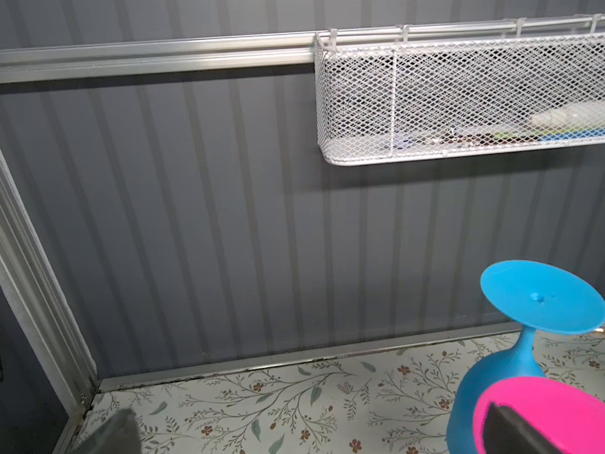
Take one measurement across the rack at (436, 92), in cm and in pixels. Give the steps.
Real span ≈ 15.9 cm
Edge pixels: (505, 20), (513, 150)
Span in pixels = √((513 - 505)² + (150 - 20)²) = 130 px
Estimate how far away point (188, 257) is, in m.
0.544
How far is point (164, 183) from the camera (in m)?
0.490
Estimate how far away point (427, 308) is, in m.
0.642
